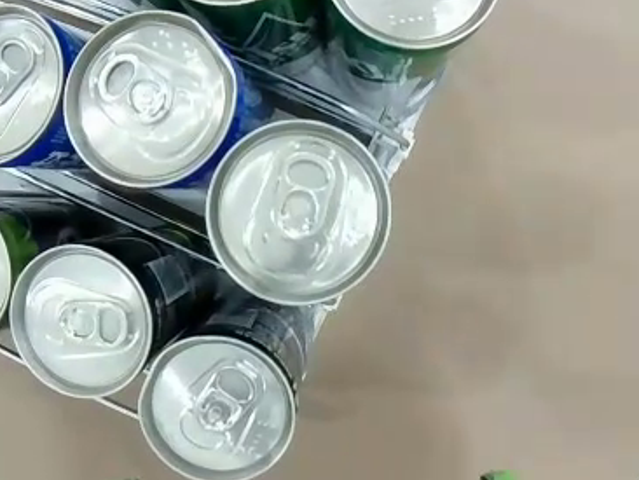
- Tell me if pixel 432,95 is farther away than pixel 348,264.
- Yes.
- Pixel 123,142 and the silver can tops at 297,210: distance? Use a full sentence.
- The distance separating pixel 123,142 and the silver can tops at 297,210 is roughly 0.055 meters.
- What depth would a depth sensor at the camera report for pixel 531,390? Use a full sentence.
- The picture puts pixel 531,390 at a depth of 0.321 meters.
- How far away does pixel 606,458 sit from the point where this was shot? Use a full sentence.
- Judging by eye, pixel 606,458 is 0.323 meters from the camera.
- Camera-to-silver can tops at 297,210 range? Use a full sentence.
- The silver can tops at 297,210 are at a depth of 0.174 meters.
- How far away does pixel 124,367 sit from the point where this was shot? Use a full sentence.
- Looking through the camera, pixel 124,367 is about 0.198 meters away.
- Please report the distance between the lens and pixel 320,253. Use a full sentence.
- In this image, the depth of pixel 320,253 is roughly 0.176 meters.
- Let me know the depth of pixel 123,142. Use a full sentence.
- The camera sees pixel 123,142 at a depth of 0.175 meters.
